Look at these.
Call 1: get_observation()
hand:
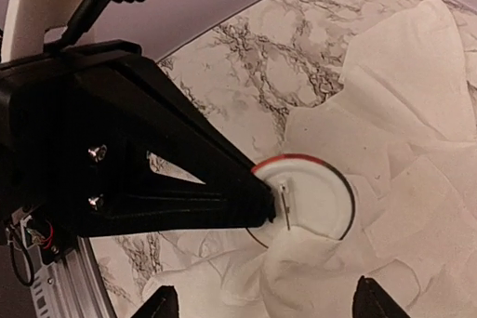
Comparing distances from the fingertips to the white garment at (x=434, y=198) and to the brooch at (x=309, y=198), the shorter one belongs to the brooch.
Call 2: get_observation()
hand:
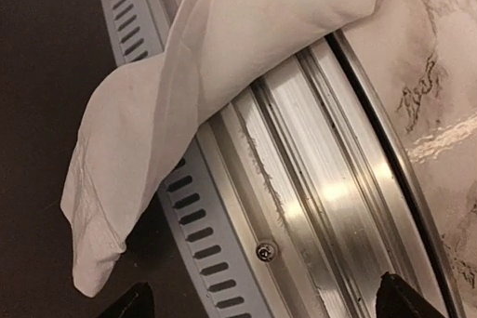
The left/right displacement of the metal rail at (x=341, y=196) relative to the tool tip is 4 centimeters right.
